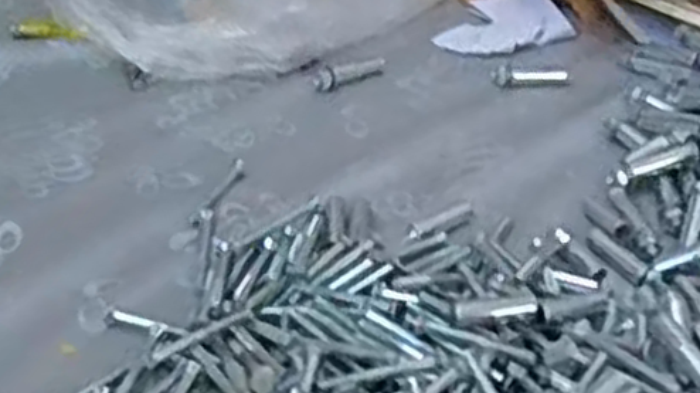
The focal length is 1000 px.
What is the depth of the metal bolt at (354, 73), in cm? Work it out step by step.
Edges: (313, 81), (384, 70)
Actual span ≈ 5.0 cm
Apparent span = √((384 - 313)² + (81 - 70)²) = 72 px
Distance = focal length · actual span / apparent span = 1000 · 5.0 / 72 = 69.4 cm
